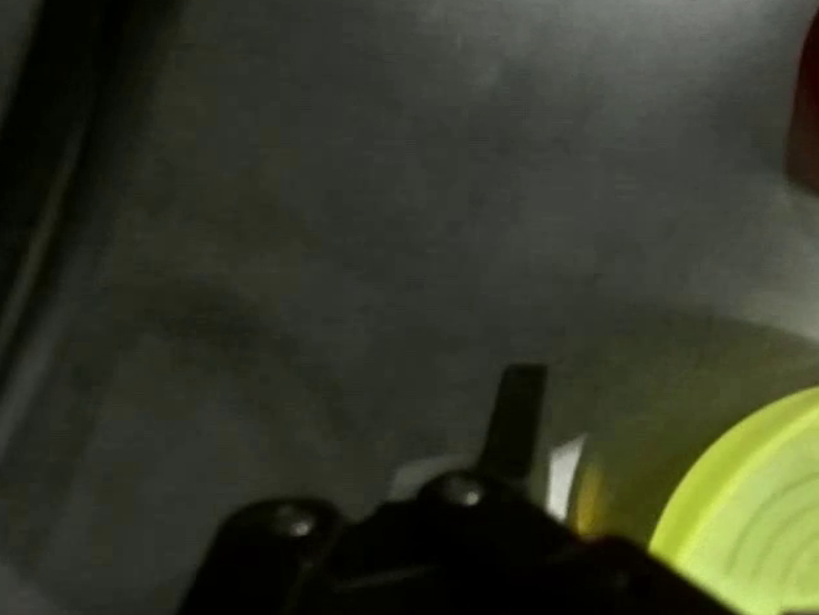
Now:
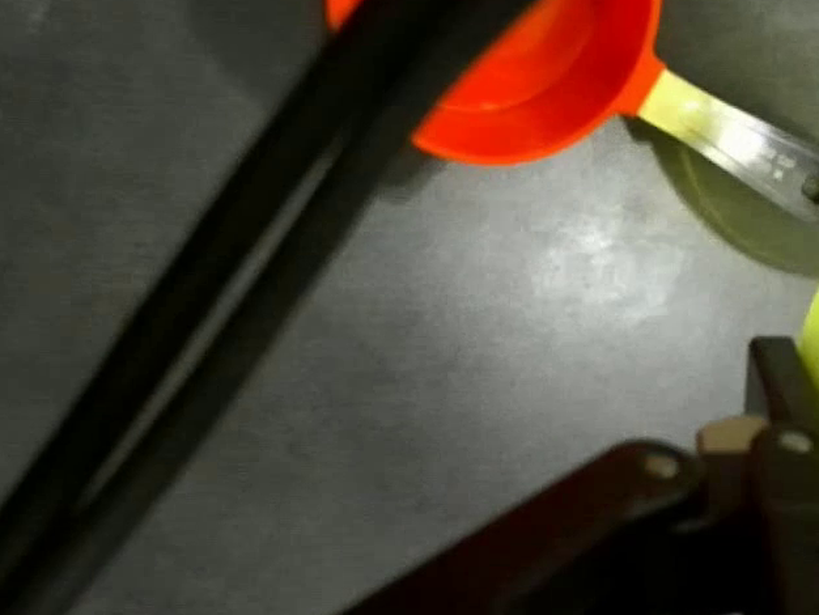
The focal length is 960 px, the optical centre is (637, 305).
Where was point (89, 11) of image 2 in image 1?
[550, 81]
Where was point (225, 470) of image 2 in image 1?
out of view
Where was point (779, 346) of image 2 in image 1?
on the gripper
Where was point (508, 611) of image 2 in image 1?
on the gripper
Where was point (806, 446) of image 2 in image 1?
on the gripper
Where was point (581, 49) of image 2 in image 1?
out of view
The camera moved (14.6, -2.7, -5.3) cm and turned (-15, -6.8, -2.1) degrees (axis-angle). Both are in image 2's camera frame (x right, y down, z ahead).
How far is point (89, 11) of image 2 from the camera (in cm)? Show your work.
In image 1: (550, 81)
Lens distortion: small
Without the rotation = (550, 81) rotated by (15, 6.8, 2.1) degrees = (676, -208)
Disparity in x = 676 - 89 = 587 px
Pixels from centre = 676 - 637 = 39 px
Depth = (focal length * move right - pixels from centre * move ahead) / disparity = (960 * 14.6 - 39 * (-5.3)) / 587 = (14016 - (-206.7)) / 587 = 14222.7 / 587 = 24.2 cm
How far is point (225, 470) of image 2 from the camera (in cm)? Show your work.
In image 1: out of view, so can't triangulate
Depth: about 29.0 cm
